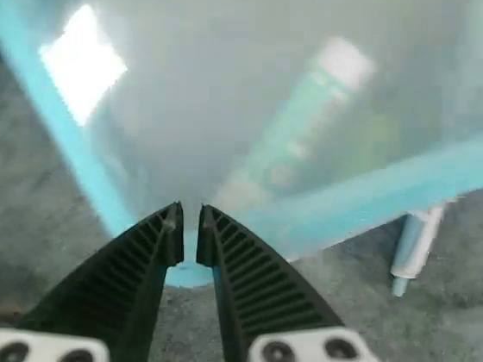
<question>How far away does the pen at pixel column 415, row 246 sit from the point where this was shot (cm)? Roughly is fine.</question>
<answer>Its depth is about 18 cm.</answer>
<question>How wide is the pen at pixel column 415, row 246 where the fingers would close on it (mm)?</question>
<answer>Best guess: 14 mm.</answer>
